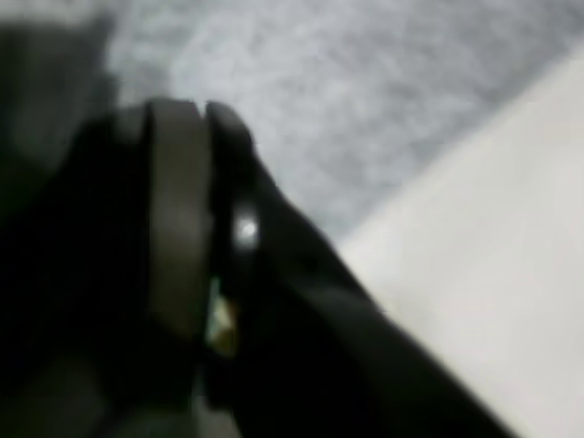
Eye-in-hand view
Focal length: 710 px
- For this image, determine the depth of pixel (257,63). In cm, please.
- 14 cm.
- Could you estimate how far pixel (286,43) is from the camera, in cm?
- 14 cm.
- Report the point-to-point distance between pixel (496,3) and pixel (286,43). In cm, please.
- 5 cm.
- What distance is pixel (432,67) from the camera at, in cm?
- 16 cm.
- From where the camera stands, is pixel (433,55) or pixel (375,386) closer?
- Pixel (375,386).
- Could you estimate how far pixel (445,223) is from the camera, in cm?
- 17 cm.
